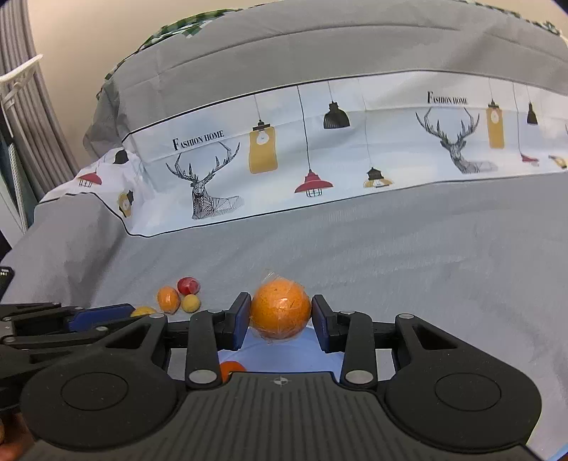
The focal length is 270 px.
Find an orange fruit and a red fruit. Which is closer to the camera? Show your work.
Orange fruit: pixel (280, 307), depth ≈ 12.8 cm
Red fruit: pixel (188, 285), depth ≈ 38.2 cm
Comparison: 12.8 < 38.2
Closer to the camera: orange fruit
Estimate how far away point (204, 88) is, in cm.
52.1
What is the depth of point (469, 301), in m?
0.27
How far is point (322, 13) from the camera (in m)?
0.43
